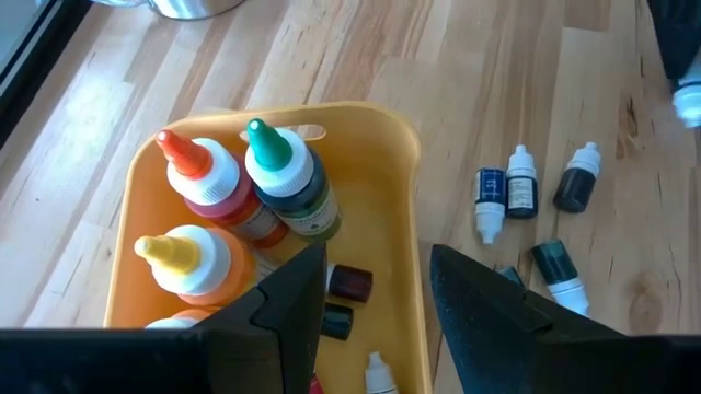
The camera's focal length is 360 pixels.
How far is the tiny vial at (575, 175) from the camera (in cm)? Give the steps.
Real span: about 1.8 cm
Opposite edges: (565, 171), (593, 182)
Apparent span = sqrt((593 - 565)^2 + (182 - 171)^2) = 30 px
Distance from the camera = focal length * real span / apparent span = 360 * 1.8 / 30 = 21.6 cm
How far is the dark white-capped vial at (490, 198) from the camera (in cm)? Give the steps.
Real span: about 4.9 cm
Opposite edges: (490, 167), (490, 244)
Apparent span = 244 - 167 = 77 px
Distance from the camera = focal length * real span / apparent span = 360 * 4.9 / 77 = 22.9 cm
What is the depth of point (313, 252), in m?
0.097
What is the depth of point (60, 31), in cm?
31.4
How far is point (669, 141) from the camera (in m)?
0.239
